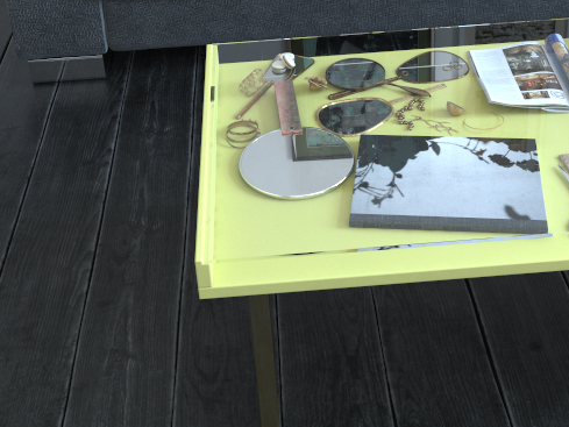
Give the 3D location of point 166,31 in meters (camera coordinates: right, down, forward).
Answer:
(-0.29, -0.44, 2.48)

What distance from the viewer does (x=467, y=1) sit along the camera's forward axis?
2.47 metres

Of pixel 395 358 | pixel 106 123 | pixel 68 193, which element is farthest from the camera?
pixel 106 123

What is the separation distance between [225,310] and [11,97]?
972 millimetres

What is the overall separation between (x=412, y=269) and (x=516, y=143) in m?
10.5

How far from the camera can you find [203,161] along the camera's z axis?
1.55 metres

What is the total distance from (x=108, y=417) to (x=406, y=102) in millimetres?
10599

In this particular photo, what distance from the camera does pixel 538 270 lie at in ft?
4.61

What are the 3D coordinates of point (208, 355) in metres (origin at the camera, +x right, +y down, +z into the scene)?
(-0.13, 0.23, 1.80)

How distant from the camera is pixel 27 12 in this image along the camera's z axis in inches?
95.8

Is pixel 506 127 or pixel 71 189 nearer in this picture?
pixel 71 189

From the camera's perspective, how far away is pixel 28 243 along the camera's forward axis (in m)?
2.07

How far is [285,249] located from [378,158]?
1.50 meters

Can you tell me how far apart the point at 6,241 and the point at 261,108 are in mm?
10150

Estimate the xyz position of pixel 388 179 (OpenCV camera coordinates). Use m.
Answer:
(1.17, -0.38, 11.69)

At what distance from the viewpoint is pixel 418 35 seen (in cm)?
1294

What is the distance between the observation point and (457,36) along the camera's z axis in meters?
12.8

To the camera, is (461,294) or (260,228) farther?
(260,228)

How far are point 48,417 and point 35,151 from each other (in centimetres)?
78

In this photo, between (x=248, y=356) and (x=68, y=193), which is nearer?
(x=248, y=356)

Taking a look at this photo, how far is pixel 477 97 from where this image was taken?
470 inches

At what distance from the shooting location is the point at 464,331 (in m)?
1.81

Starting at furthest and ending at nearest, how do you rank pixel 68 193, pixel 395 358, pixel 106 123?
pixel 106 123 > pixel 68 193 > pixel 395 358
